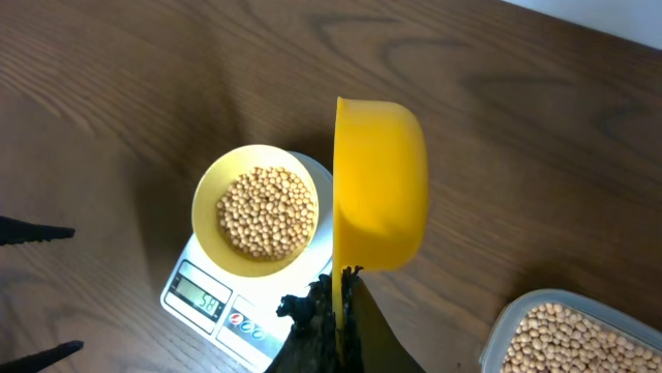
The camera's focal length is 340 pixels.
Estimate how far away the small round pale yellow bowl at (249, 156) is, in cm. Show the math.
Actual span ≈ 11.7 cm
Edges: (211, 165), (299, 254)
Span in pixels = √((299 - 211)² + (254 - 165)²) = 125 px
Distance = focal length × actual span / span in pixels = 340 × 11.7 / 125 = 31.8 cm
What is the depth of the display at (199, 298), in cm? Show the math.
Actual span ≈ 5.0 cm
Edges: (178, 284), (215, 309)
Span in pixels = √((215 - 178)² + (309 - 284)²) = 45 px
Distance = focal length × actual span / span in pixels = 340 × 5.0 / 45 = 37.8 cm
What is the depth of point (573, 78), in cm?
35.4
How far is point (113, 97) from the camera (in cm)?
43.9
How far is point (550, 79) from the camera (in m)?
0.357
